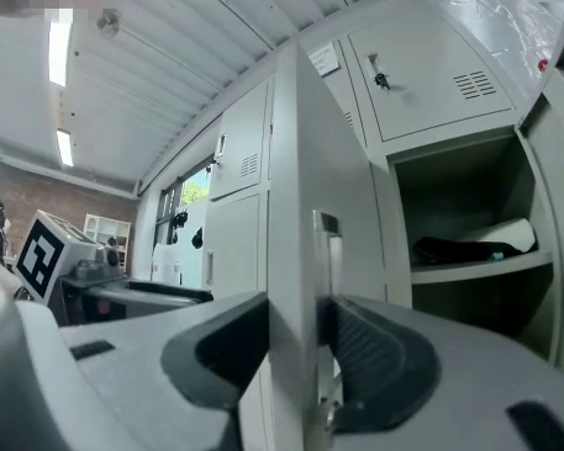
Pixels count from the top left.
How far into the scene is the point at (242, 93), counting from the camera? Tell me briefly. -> 152 centimetres from the camera.
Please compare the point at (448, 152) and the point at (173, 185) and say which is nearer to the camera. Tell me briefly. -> the point at (448, 152)
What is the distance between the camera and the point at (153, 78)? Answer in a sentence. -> I'd estimate 139 centimetres.
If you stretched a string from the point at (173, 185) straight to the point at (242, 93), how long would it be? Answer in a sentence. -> The distance is about 252 centimetres.
